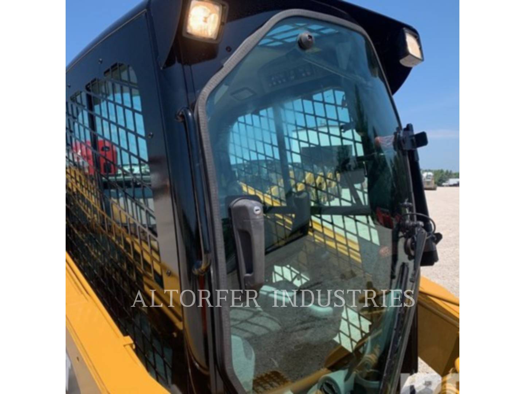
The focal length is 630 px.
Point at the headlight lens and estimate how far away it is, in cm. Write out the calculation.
Pixel: (410, 49)
Endpoints: (407, 29), (412, 66)
Apparent size = sqrt((412 - 407)**2 + (66 - 29)**2) = 37 px
True size ~ 12.3 cm
Distance = focal length * true size / apparent size = 630 * 12.3 / 37 = 209.4 cm
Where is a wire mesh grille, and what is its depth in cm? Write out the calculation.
Pixel: (115, 208)
Endpoints: (94, 79), (163, 384)
Apparent size = sqrt((163 - 94)**2 + (384 - 79)**2) = 313 px
True size ~ 86.4 cm
Distance = focal length * true size / apparent size = 630 * 86.4 / 313 = 173.9 cm
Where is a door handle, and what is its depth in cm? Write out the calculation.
Pixel: (249, 241)
Endpoints: (244, 197), (253, 289)
Apparent size = sqrt((253 - 244)**2 + (289 - 197)**2) = 92 px
True size ~ 22.1 cm
Distance = focal length * true size / apparent size = 630 * 22.1 / 92 = 151.3 cm
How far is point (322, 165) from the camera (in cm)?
173.3
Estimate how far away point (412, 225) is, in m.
1.931
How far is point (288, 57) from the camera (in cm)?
169.1
